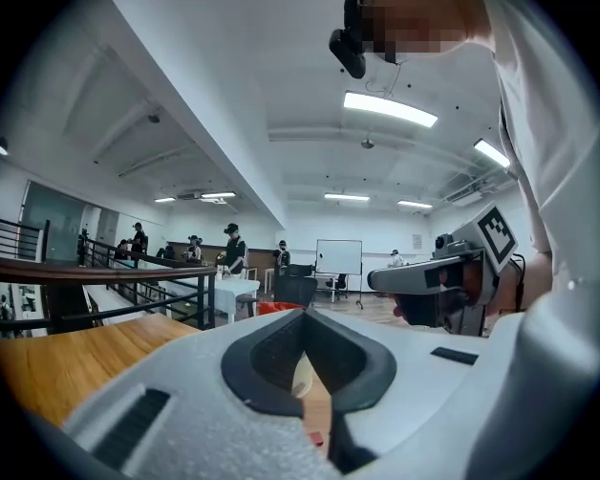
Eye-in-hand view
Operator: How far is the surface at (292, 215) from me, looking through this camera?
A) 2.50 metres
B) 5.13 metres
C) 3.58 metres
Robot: B
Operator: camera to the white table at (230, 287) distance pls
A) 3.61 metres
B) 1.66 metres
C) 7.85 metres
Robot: B
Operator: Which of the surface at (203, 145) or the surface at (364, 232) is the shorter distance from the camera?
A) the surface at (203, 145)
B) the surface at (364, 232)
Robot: A
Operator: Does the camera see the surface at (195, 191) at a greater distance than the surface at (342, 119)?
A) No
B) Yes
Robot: B
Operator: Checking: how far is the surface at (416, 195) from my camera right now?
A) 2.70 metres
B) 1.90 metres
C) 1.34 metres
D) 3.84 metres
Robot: D
